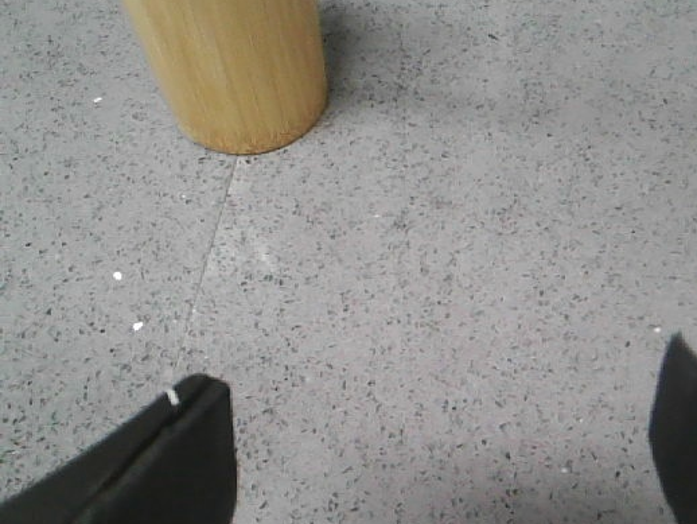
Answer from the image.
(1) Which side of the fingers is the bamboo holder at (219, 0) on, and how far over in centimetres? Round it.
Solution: 8cm to the left
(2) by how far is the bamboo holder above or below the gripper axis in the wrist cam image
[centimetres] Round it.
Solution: 7cm up
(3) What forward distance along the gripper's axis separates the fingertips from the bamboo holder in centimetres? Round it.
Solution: approx. 17cm
